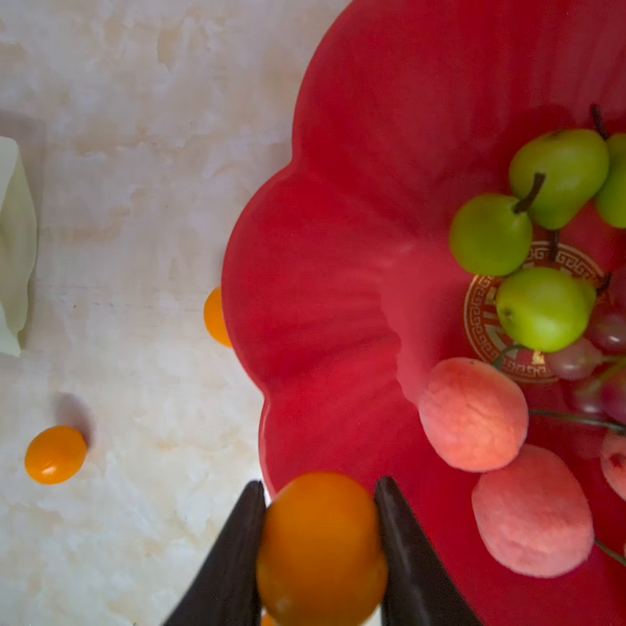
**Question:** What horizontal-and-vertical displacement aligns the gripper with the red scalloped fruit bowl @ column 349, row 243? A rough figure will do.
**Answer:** Approximately 1 cm to the right and 4 cm up.

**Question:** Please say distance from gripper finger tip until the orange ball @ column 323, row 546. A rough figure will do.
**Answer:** Distance is 2 cm.

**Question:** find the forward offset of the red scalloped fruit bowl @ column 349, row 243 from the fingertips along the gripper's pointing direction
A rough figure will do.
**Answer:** It's 9 cm.

